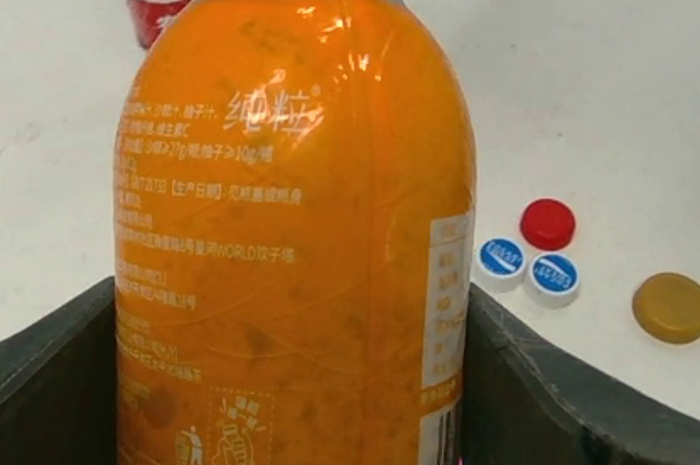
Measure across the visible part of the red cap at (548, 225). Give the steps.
True size ≈ 3.2 cm
Opposite edges: (529, 205), (567, 244)
Apparent size = √((567 − 529)² + (244 − 205)²) = 54 px
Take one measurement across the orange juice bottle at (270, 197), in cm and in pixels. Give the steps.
True size ≈ 5.4 cm
Opposite edges: (117, 197), (473, 197)
Apparent size = 473 − 117 = 356 px
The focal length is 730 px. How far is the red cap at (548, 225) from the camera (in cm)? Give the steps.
Distance from the camera = focal length × true size / apparent size = 730 × 3.2 / 54 = 43.3 cm
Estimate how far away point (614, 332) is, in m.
0.405
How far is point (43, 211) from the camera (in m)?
0.469
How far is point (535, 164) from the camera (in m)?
0.478
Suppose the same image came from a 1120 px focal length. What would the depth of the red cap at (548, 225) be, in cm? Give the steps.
Distance from the camera = focal length × true size / apparent size = 1120 × 3.2 / 54 = 66.4 cm
